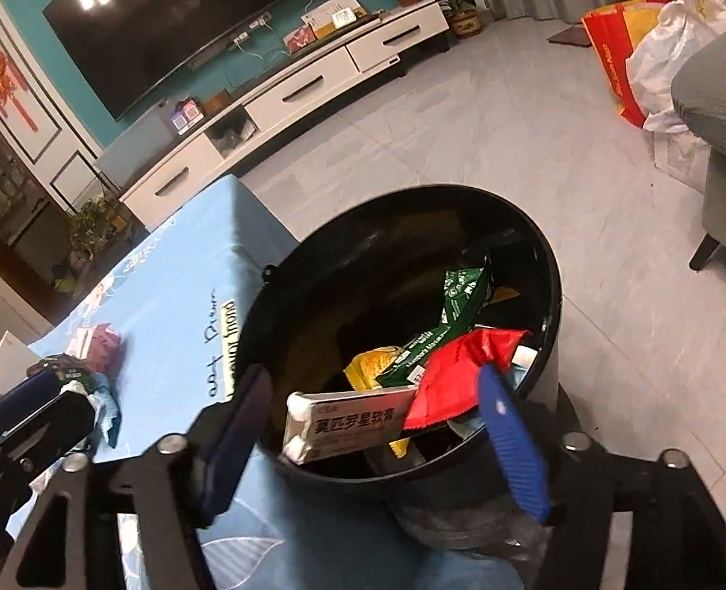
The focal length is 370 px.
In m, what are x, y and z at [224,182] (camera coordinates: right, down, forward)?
(-0.229, -0.182, 0.557)

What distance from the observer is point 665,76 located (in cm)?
44.1

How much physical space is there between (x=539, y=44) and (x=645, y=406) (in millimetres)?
1766

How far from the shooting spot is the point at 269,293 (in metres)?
0.29

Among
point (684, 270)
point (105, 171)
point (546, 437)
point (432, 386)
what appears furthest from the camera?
point (105, 171)

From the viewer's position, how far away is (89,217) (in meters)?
1.73

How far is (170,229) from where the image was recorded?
55.9cm

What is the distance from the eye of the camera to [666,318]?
18.90 inches

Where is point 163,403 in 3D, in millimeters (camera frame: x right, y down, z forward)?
(-175, 97, 281)

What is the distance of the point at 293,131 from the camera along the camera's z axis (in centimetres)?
183.9

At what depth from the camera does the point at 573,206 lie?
28.67 inches

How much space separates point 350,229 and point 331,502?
0.21 meters

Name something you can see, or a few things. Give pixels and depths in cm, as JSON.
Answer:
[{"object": "bin", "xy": [549, 268], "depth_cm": 17.9}]

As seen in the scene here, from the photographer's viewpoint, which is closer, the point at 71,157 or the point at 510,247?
the point at 510,247

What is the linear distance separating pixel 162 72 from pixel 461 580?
2.30 m

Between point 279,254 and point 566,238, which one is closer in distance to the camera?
point 279,254

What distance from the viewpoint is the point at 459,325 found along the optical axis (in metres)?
0.29

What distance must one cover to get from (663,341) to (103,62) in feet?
8.36
